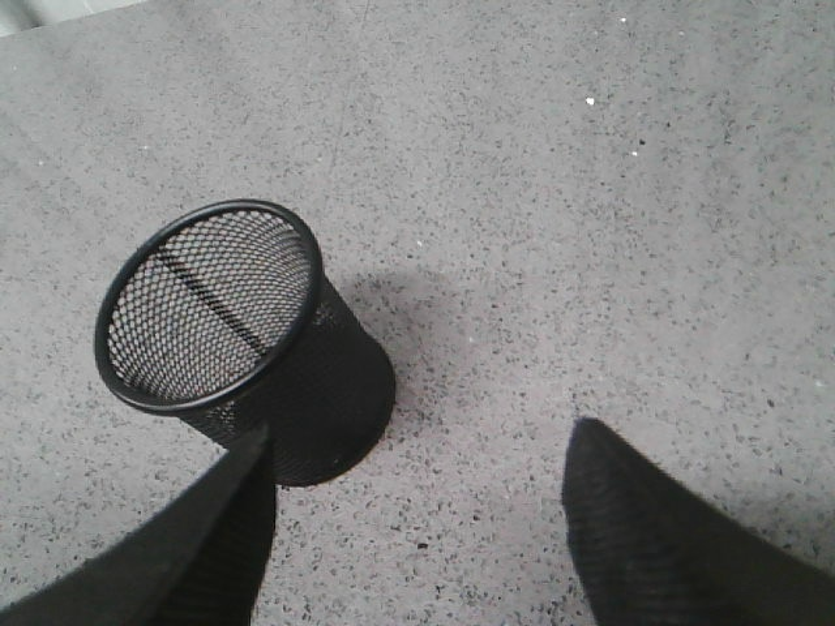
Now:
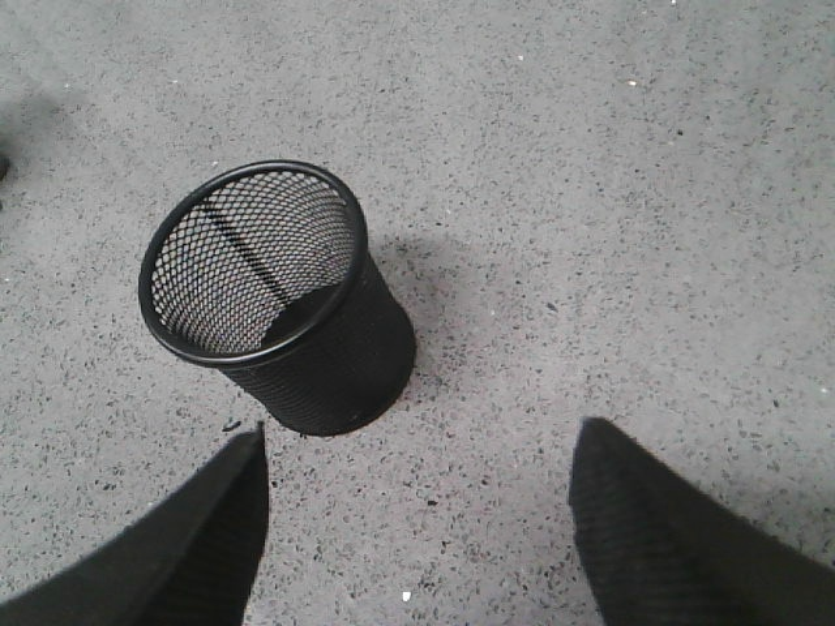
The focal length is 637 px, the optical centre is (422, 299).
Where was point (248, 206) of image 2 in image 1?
[206, 251]
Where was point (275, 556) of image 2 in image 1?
[262, 619]
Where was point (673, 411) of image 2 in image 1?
[665, 422]
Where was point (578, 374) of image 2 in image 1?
[563, 394]
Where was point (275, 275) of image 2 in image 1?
[245, 323]
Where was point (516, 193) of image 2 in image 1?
[484, 218]
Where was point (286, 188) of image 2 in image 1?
[242, 228]
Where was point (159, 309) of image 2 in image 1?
[117, 362]
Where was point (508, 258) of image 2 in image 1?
[482, 283]
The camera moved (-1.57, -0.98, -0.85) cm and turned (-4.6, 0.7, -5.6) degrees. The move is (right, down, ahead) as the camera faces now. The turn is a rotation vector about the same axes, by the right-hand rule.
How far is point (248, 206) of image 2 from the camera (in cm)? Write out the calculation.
Match in image 1: (206, 251)
Lens distortion: small
Corrected for the turn = (206, 251) rotated by (4.6, -0.7, 5.6) degrees = (203, 177)
Parallax in x = 203 - 248 = -45 px
Pixels from centre = 203 - 422 = -219 px
Depth = (focal length · move right - pixels from centre · move ahead) / parallax = (637 · (-1.57) - (-219) · (-0.85)) / (-45) = (-1000.09 - 186.15) / (-45) = -1186.24 / (-45) = 26.4 cm
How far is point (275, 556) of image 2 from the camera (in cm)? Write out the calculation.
Match in image 1: (262, 619)
Lens distortion: small
Corrected for the turn = (262, 619) rotated by (4.6, -0.7, 5.6) degrees = (232, 542)
Parallax in x = 232 - 275 = -43 px
Pixels from centre = 232 - 422 = -190 px
Depth = (focal length · move right - pixels from centre · move ahead) / parallax = (637 · (-1.57) - (-190) · (-0.85)) / (-43) = (-1000.09 - 161.5) / (-43) = -1161.59 / (-43) = 27.0 cm
